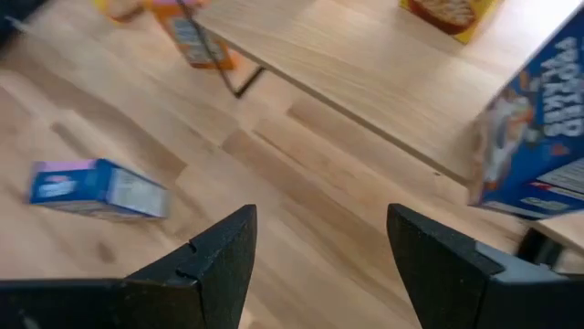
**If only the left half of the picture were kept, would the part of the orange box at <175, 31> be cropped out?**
no

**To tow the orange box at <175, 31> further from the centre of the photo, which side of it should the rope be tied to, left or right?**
left

